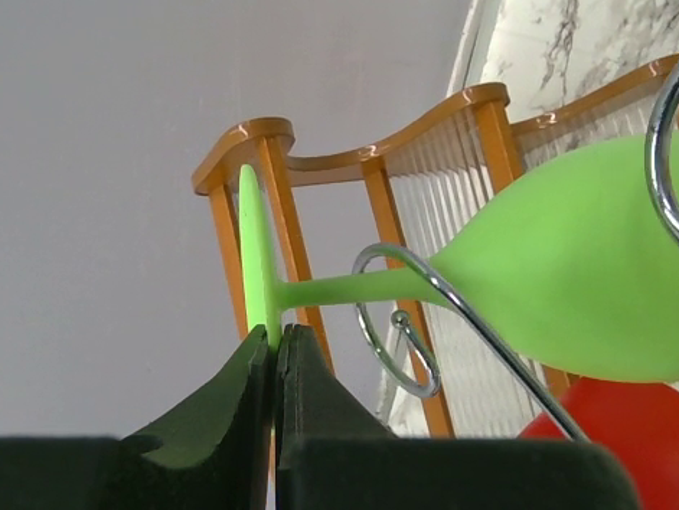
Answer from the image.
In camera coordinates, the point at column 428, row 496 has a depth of 0.03 m.
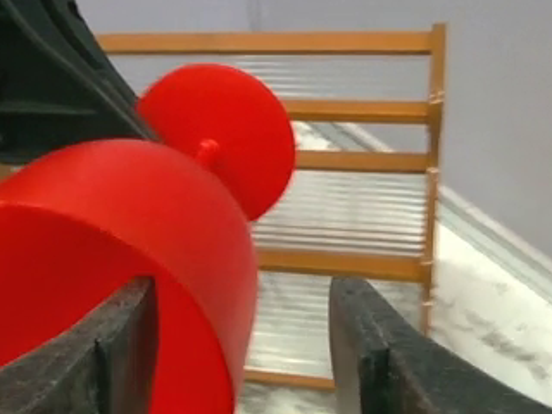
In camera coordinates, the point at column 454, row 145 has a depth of 0.77 m.
